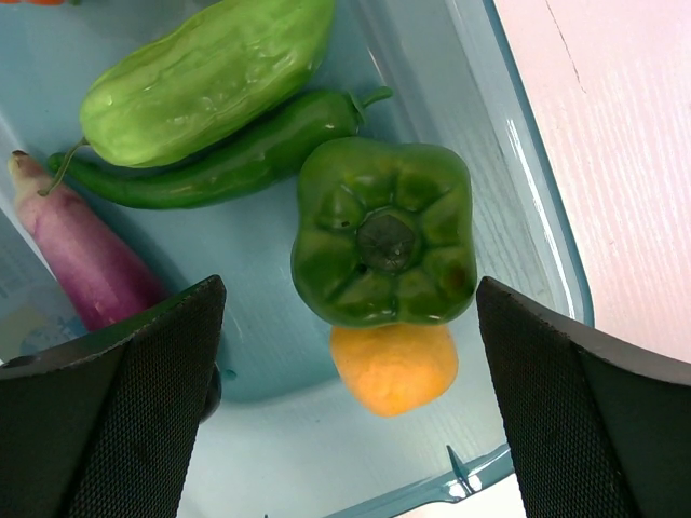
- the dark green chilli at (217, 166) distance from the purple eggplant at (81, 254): 8.4 cm
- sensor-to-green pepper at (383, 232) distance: 15.3 cm
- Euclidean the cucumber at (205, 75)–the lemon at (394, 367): 15.6 cm
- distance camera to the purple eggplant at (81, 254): 21.2 cm
